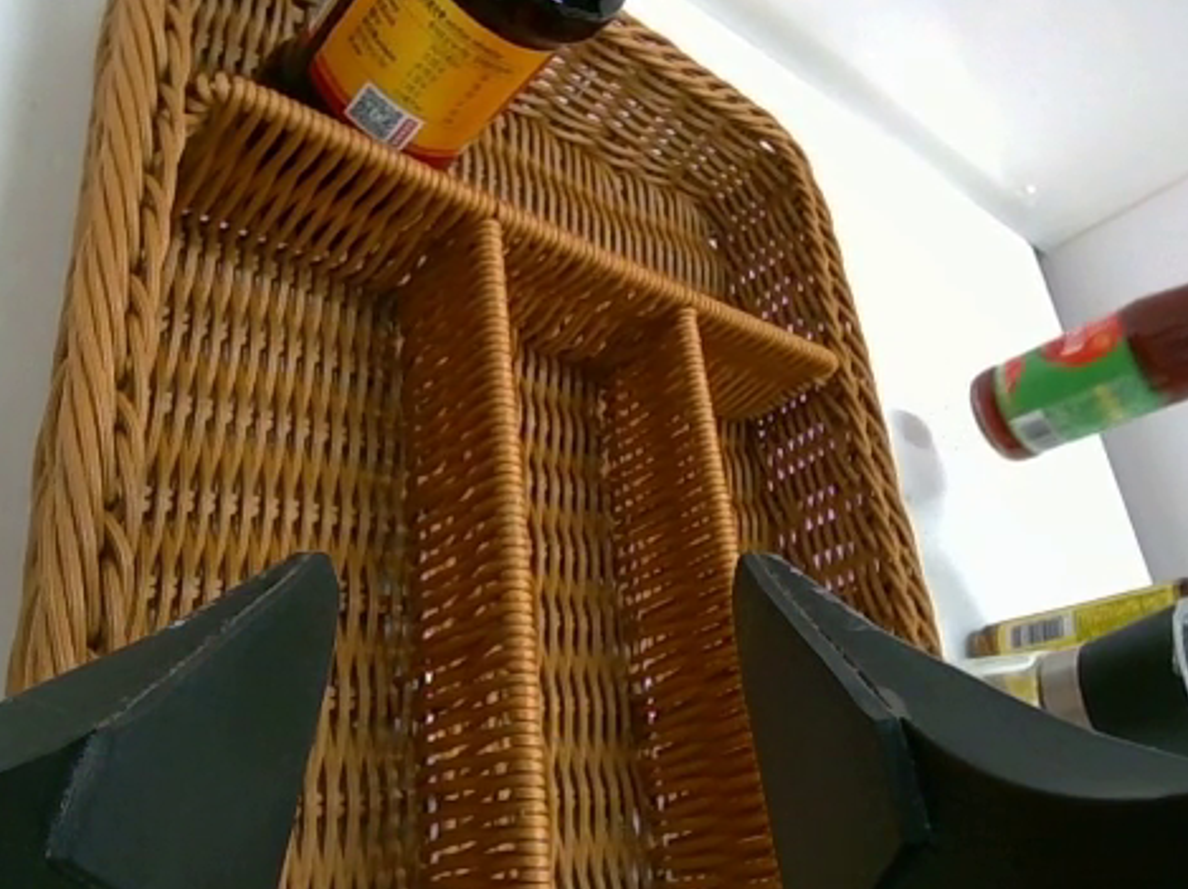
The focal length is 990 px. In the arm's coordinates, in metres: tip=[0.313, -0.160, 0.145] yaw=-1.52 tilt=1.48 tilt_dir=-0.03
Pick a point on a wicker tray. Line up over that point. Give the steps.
Wicker tray: pixel (100, 353)
Going straight down, the gripper lands at: (192, 761)
Error right in the picture ~ -0.056 m
Error up in the picture ~ 0.056 m
Picture right, in the arm's axes = (cos(yaw), sin(yaw)) = (cos(-1.52), sin(-1.52)) = (0.051, -0.999)
Picture up, in the arm's axes = (-sin(yaw), cos(yaw)) = (0.999, 0.051)
Move = error right * picture right + error up * picture up = -0.056 * (0.051, -0.999) + 0.056 * (0.999, 0.051) = (0.053, 0.059) m
Goal = tip + move = (0.313, -0.160) + (0.053, 0.059) = (0.366, -0.101) m
Distance to move = sqrt(0.053**2 + 0.059**2) = 0.079 m
Lined up already (within 0.02 m)? 0.079 >= 0.02, so no
